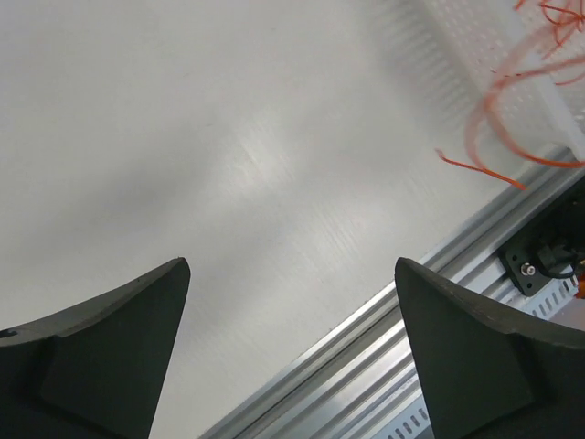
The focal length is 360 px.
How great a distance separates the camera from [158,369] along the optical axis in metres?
0.12

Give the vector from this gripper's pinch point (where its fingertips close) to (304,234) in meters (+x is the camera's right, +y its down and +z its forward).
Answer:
(0.011, -0.009, 0.183)

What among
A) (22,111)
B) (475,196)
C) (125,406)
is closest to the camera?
(125,406)

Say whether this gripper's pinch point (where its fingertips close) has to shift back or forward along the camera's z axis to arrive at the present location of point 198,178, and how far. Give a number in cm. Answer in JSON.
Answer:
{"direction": "forward", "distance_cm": 15.4}

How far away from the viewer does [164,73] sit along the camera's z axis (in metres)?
0.29

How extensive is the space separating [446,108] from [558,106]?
102 millimetres

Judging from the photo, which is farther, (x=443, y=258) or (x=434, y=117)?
(x=443, y=258)

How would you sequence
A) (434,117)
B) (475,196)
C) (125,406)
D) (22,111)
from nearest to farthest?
(125,406)
(22,111)
(434,117)
(475,196)

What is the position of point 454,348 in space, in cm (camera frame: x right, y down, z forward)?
(4.3, 3.3, 9.6)

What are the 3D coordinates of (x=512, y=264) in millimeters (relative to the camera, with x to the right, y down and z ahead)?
(235, 43, 383)

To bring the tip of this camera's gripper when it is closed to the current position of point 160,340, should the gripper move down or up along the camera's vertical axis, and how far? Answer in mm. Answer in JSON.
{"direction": "down", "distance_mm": 22}

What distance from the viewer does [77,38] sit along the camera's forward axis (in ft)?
0.89

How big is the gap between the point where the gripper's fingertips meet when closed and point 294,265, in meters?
0.18

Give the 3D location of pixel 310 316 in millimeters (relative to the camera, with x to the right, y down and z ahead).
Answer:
(15, 88, 344)

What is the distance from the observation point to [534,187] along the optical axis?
1.267ft

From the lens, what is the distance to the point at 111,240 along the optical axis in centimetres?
29.4

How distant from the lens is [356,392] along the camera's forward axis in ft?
1.20

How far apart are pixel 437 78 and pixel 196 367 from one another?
35.4 cm

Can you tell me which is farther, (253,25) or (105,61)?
(253,25)

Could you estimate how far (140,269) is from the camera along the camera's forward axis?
0.993ft

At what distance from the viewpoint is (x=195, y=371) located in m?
0.33

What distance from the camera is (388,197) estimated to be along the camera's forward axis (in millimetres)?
347

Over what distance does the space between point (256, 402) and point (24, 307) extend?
0.22 metres

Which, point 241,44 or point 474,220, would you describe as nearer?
point 241,44

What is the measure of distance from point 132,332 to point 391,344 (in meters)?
0.32

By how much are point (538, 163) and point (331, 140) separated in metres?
0.24

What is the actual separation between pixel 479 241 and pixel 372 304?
0.14 meters
